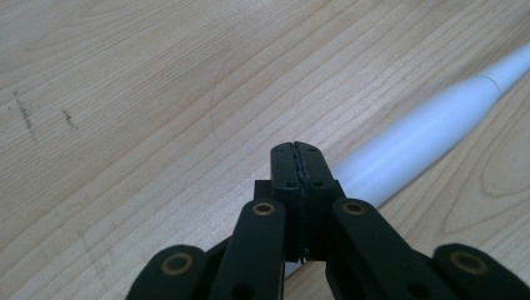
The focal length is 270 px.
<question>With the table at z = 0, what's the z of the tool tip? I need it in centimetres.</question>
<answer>2.3 centimeters.</answer>
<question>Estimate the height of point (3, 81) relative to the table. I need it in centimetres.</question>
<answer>0.0 centimeters.</answer>
